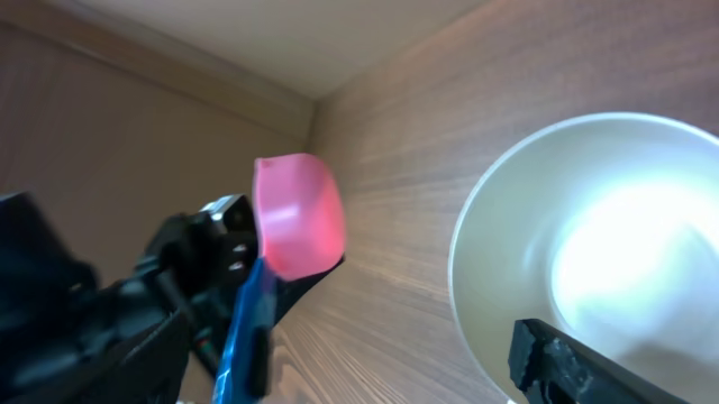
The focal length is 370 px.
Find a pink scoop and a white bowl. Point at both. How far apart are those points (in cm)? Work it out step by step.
Pink scoop: pixel (298, 203), depth ≈ 18.5 cm
White bowl: pixel (585, 240), depth ≈ 25.1 cm
Gap in the image plane ≈ 19.1 cm
Depth gap = 25.1 − 18.5 = 6.6 cm
Straight-line distance = √(gap in the image plane² + depth gap²) = √(19.1² + 6.6²) = 20.2 cm
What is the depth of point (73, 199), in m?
0.704
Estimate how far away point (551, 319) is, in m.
0.256
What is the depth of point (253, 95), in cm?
86.3
